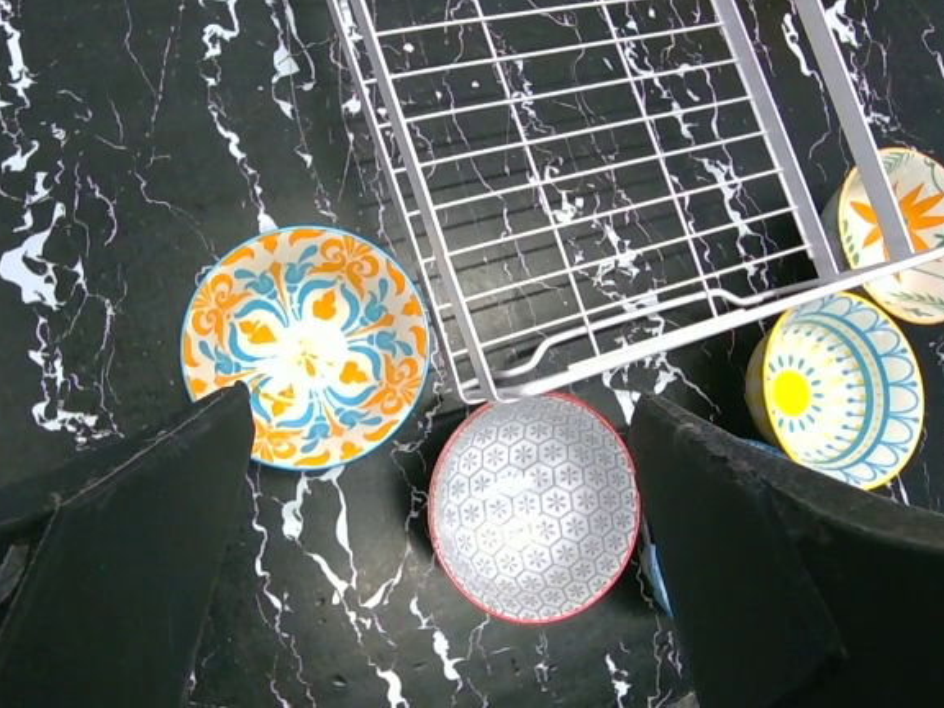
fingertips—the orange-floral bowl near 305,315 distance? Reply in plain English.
My estimate: 0.227m.

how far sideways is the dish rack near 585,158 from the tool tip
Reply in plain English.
0.095m to the right or so.

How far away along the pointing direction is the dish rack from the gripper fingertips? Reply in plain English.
0.282m forward.

